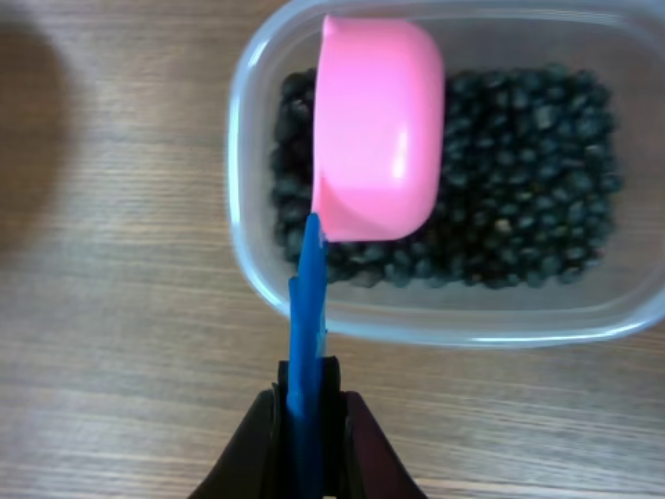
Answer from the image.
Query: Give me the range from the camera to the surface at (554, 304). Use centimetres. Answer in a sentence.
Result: From the lens, the surface at (554, 304) is about 18.3 centimetres away.
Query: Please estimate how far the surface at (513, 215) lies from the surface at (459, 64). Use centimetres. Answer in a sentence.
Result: The estimated distance from the surface at (459, 64) to the surface at (513, 215) is 7.7 centimetres.
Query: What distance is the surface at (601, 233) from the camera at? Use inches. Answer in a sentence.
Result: The surface at (601, 233) appears at a camera distance of 7.2 inches.
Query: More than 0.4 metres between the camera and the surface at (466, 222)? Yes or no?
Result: no
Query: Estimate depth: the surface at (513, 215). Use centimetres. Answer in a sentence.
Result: In camera coordinates, the surface at (513, 215) has a depth of 19.1 centimetres.
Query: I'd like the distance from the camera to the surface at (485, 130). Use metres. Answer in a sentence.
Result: From where the picture was taken, the surface at (485, 130) is about 0.196 metres away.
